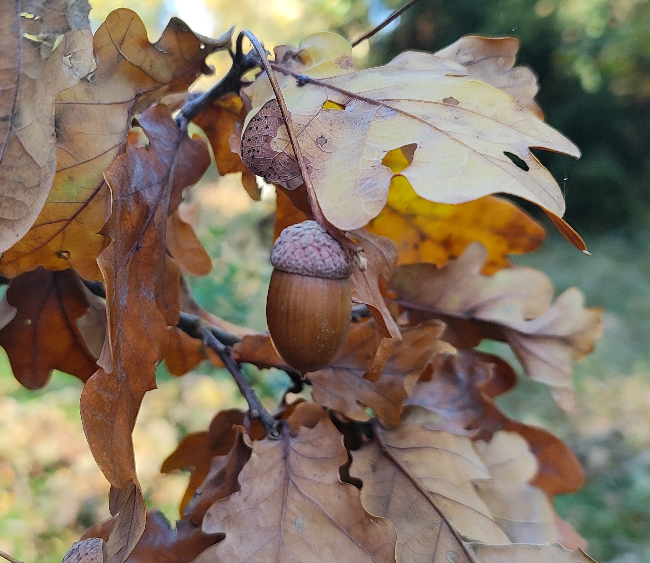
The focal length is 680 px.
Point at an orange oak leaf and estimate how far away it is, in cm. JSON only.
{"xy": [135, 309], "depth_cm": 12.3}
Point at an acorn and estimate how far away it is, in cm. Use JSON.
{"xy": [309, 296], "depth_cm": 12.5}
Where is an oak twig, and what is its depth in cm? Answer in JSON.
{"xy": [233, 367], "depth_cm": 15.9}
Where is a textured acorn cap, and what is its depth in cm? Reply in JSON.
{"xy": [310, 252], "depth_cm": 12.5}
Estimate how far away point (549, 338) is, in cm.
19.8
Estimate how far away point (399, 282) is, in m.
0.189
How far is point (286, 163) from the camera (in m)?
0.127
